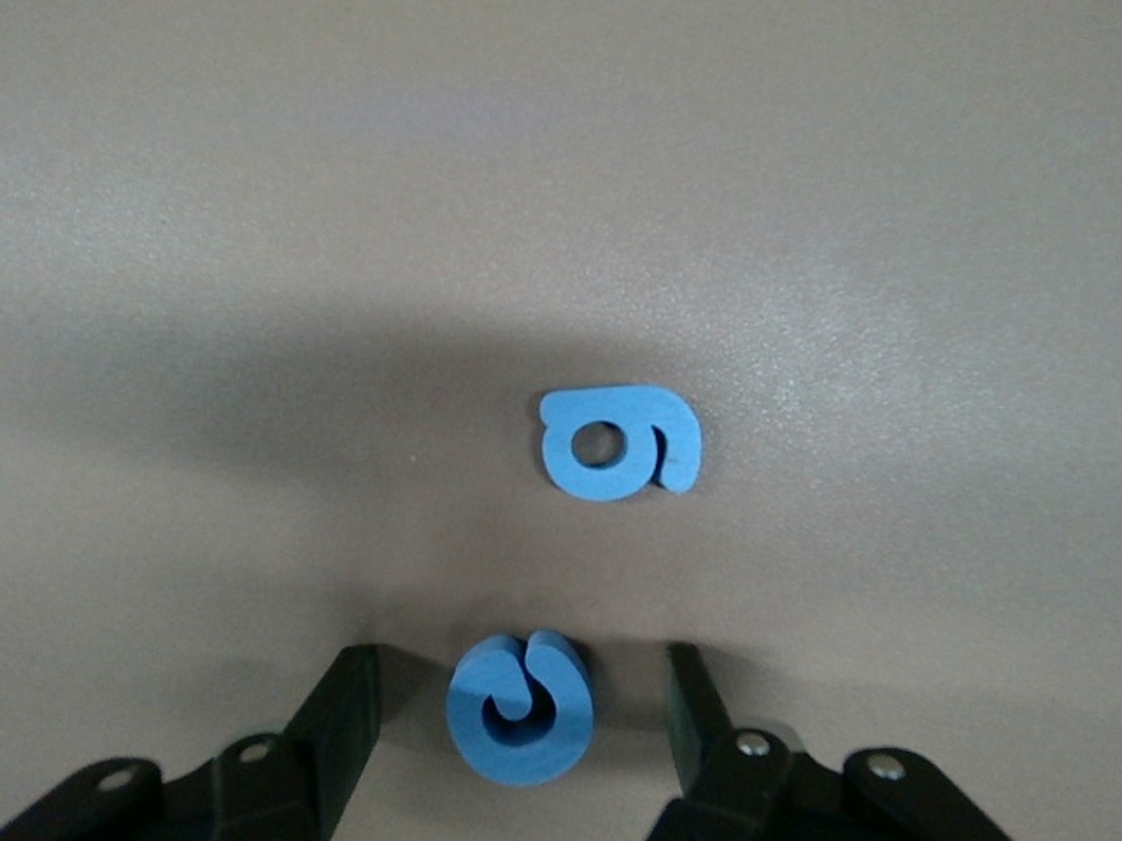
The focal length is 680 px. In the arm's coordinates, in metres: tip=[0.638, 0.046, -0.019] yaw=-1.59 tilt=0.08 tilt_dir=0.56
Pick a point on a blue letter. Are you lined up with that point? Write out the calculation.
Blue letter: pixel (519, 706)
Spot straight below the gripper: (519, 670)
Error right in the picture ≈ 0.002 m
Error up in the picture ≈ 0.000 m
Picture right, in the arm's axes = (cos(yaw), sin(yaw)) = (cos(-1.59), sin(-1.59)) = (-0.019, -1.000)
Picture up, in the arm's axes = (-sin(yaw), cos(yaw)) = (1.000, -0.019)
Move = error right × picture right + error up × picture up = 0.002 × (-0.019, -1.000) + 0.000 × (1.000, -0.019) = (0.000, -0.002) m
Goal = tip + move = (0.638, 0.046) + (0.000, -0.002) = (0.638, 0.044) m
Length of the move = √(0.000² + (-0.002)²) = 0.002 m
Lined up (within 0.02 m)? 0.002 < 0.02, so yes
